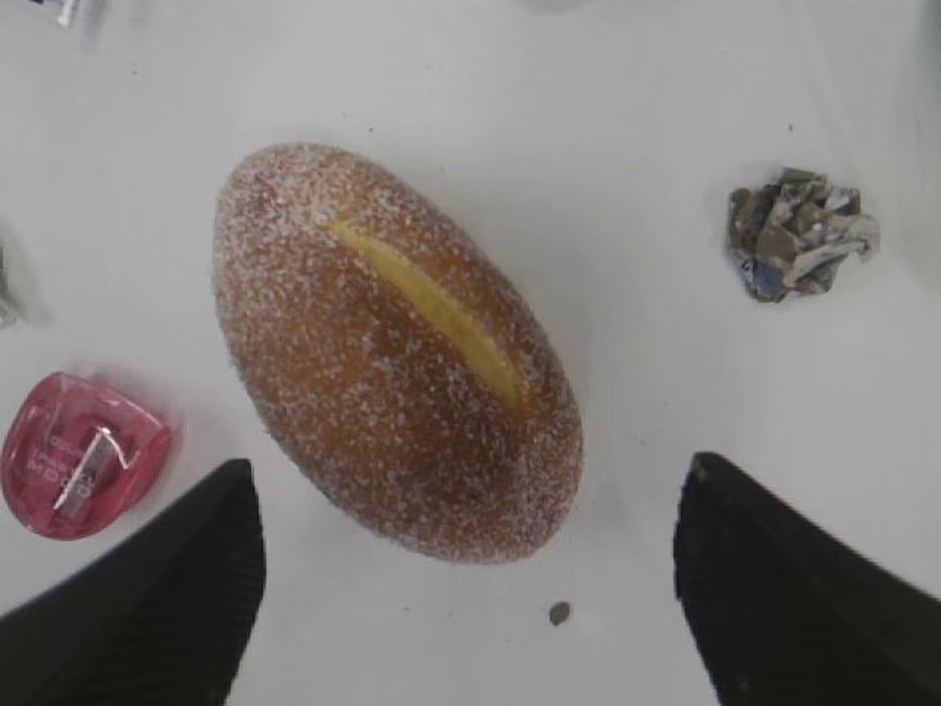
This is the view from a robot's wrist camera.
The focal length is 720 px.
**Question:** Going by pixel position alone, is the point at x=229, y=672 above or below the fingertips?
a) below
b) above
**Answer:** a) below

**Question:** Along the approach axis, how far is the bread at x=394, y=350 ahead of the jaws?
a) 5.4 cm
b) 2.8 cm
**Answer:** b) 2.8 cm

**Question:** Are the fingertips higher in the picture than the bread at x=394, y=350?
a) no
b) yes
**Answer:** a) no

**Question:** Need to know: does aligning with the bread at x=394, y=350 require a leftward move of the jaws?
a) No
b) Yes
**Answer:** b) Yes

